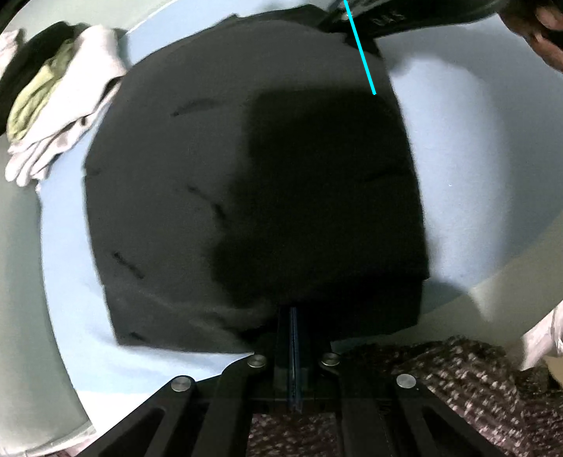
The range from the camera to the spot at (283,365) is 7.1 centimeters.
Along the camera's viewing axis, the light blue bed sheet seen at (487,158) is 13.5 centimeters out.
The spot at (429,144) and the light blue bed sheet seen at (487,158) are 5.4 centimeters apart.
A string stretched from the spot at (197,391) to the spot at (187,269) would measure 9.5 centimeters.
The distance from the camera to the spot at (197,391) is 5.9 centimeters.
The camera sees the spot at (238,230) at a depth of 13.8 centimeters.
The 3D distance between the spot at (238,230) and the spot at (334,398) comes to 10.2 centimeters.
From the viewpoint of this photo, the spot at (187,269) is 14.4 centimeters away.
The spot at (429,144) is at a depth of 15.0 centimeters.
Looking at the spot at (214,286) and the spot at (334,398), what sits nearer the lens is the spot at (334,398).
